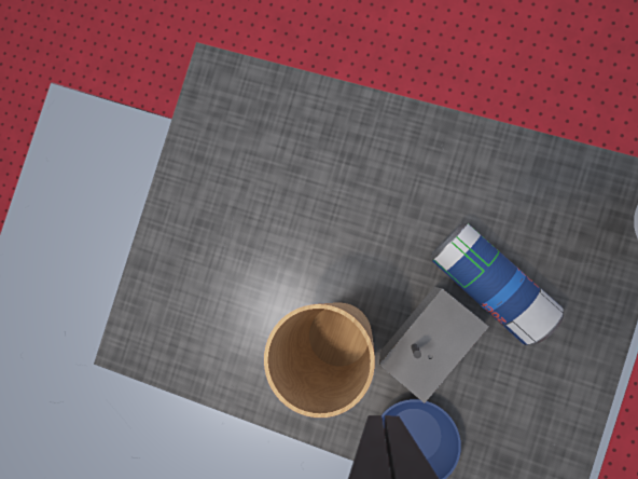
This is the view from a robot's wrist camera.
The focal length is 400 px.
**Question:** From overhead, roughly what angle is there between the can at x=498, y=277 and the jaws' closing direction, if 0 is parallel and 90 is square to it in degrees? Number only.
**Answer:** 43

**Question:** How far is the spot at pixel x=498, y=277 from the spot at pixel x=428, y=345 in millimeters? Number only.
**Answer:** 95

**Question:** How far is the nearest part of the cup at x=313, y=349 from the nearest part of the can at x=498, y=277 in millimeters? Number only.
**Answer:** 92

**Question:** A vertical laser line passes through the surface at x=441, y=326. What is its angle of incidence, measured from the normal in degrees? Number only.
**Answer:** 0

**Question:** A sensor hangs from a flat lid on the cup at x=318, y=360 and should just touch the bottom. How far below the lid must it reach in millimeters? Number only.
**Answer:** 132

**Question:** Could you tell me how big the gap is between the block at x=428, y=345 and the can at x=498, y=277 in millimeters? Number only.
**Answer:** 13

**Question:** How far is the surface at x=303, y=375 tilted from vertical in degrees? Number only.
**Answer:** 3

